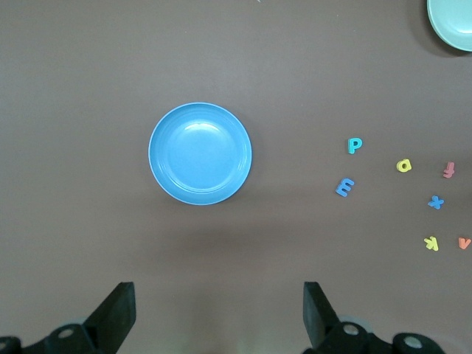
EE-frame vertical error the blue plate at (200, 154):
Up by 8 centimetres.
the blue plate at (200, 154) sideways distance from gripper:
Left by 6 centimetres.
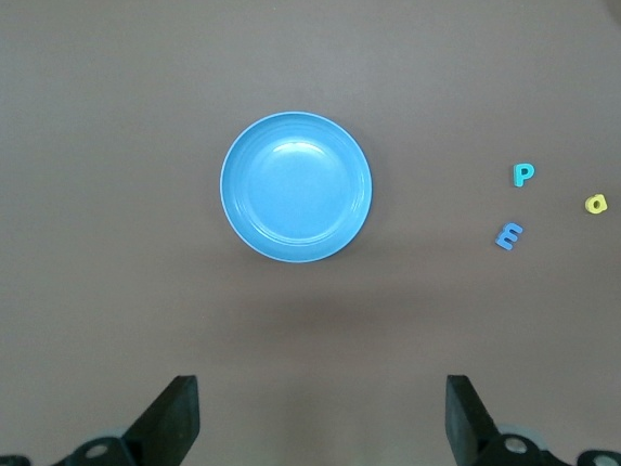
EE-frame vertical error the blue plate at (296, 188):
Up by 8 centimetres.
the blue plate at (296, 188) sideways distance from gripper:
Left by 6 centimetres.
